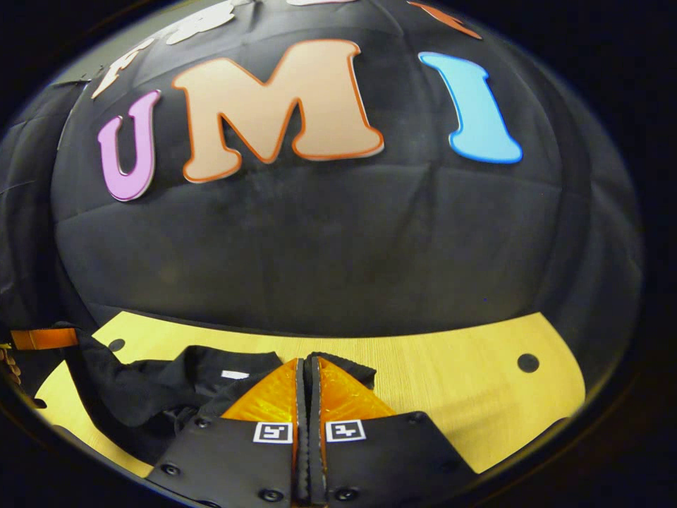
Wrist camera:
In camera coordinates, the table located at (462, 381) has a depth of 10.5 in.
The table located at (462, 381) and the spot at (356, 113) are 19.4 in apart.
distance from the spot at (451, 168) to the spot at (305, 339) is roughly 16.7 in
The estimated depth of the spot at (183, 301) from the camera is 16.8 in.
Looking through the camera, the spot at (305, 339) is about 15.3 in away.
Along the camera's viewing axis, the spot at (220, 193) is 14.1 in out.
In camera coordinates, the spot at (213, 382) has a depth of 10.0 in.
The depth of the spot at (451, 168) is 13.2 in.
